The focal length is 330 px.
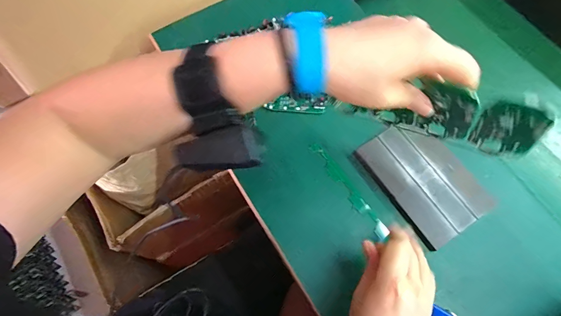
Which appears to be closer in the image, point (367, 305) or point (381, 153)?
point (367, 305)

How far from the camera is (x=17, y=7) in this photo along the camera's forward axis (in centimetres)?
48.1

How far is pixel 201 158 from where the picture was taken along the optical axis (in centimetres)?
25.9

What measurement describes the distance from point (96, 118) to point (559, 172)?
0.538 m

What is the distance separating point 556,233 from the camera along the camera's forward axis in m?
0.402

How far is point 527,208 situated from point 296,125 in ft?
1.008

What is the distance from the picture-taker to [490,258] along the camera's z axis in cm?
38.6

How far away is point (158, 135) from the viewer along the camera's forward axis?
26.6cm

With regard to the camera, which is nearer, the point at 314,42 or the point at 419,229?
the point at 314,42

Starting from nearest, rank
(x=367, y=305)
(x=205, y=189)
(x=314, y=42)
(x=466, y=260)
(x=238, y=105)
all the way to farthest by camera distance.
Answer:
(x=314, y=42) → (x=238, y=105) → (x=367, y=305) → (x=466, y=260) → (x=205, y=189)

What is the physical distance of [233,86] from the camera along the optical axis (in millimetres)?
240

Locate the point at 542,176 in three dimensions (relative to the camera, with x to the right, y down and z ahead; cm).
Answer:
(34.1, 2.4, 42.5)

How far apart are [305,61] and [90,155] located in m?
0.181

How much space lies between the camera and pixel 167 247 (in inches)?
29.98

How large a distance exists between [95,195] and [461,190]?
2.134ft

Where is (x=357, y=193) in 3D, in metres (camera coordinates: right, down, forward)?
(0.096, 0.045, 0.407)

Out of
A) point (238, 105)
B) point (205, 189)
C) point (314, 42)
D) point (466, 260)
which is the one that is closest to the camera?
point (314, 42)

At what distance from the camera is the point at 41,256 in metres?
0.772

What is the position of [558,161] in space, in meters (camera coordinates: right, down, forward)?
(0.367, 0.005, 0.431)

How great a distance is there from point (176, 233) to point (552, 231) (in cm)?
67.7

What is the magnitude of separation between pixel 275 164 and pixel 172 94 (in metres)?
0.199

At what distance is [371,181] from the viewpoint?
16.07 inches

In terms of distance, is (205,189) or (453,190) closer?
(453,190)
